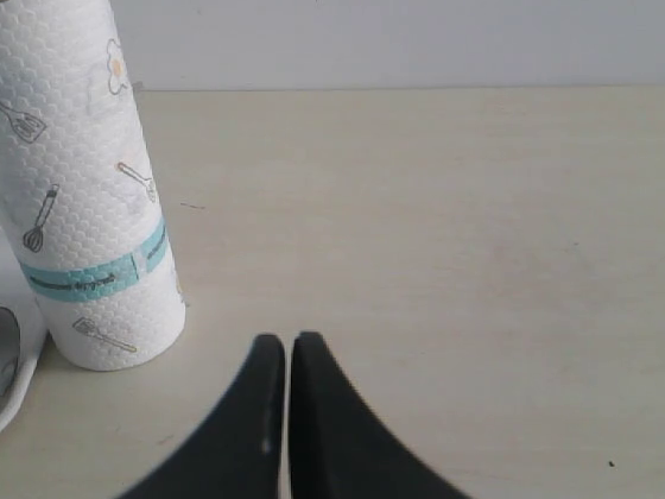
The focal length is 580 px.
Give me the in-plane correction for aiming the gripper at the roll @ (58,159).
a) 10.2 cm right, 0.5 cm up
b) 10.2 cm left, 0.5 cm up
b) 10.2 cm left, 0.5 cm up
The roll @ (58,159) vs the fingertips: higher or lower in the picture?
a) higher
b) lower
a) higher
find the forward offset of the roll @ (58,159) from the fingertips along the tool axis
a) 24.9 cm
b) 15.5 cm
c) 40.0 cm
b) 15.5 cm
